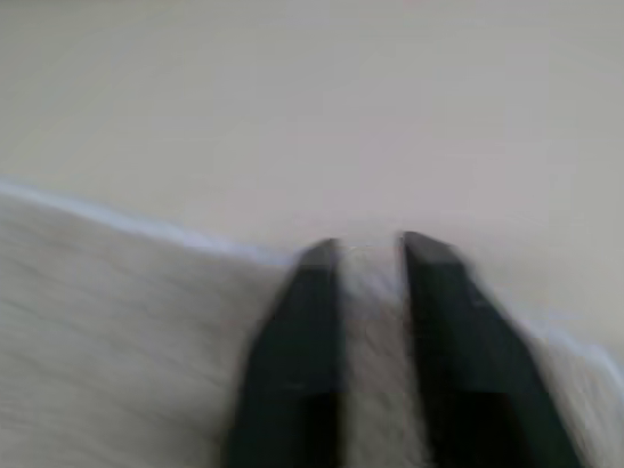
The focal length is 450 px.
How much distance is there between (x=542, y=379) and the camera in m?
0.06

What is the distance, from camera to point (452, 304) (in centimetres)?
7.0

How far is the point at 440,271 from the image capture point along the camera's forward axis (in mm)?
78

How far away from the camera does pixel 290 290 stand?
0.08m

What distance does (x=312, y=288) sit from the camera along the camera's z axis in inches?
3.05

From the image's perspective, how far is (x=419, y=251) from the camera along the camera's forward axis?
85 mm

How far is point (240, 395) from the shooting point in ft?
0.22

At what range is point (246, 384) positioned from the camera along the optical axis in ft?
0.21

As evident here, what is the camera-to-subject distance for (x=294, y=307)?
0.07 metres
